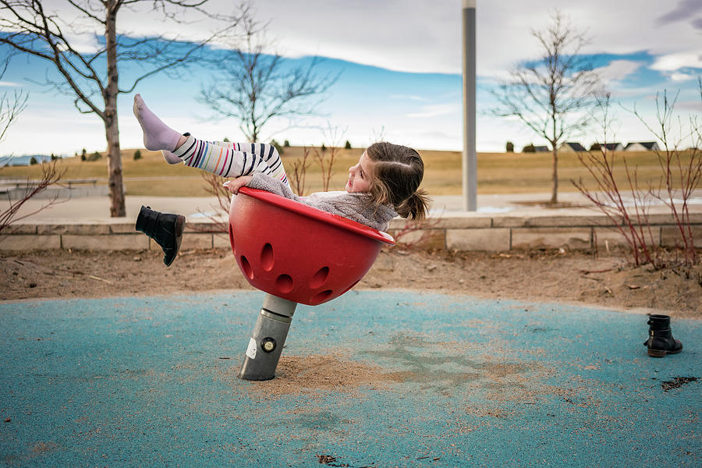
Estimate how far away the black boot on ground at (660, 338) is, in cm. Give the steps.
Edge pixels: (662, 314), (662, 357)
True size ≈ 28.0 cm
Size in the image = 357 − 314 = 43 px
Focal length ≈ 590 px
Distance = focal length × true size / size in the image = 590 × 28.0 / 43 = 384.2 cm
